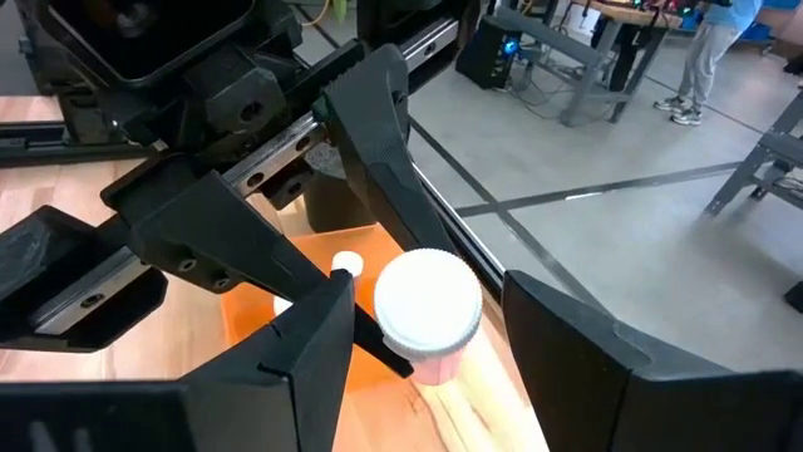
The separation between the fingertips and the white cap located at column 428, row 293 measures 14 mm.
